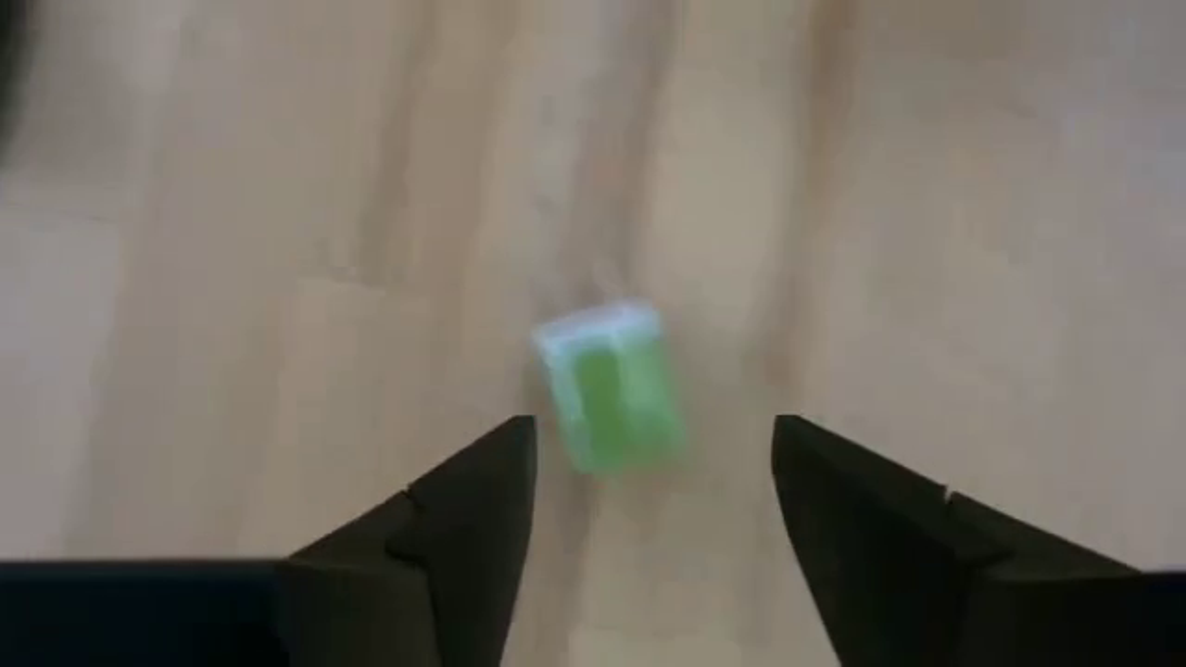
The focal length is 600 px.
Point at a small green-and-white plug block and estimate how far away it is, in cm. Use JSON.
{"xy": [608, 386], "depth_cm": 13.7}
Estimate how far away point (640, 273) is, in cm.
16.7
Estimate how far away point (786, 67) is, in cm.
17.1
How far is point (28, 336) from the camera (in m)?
0.167
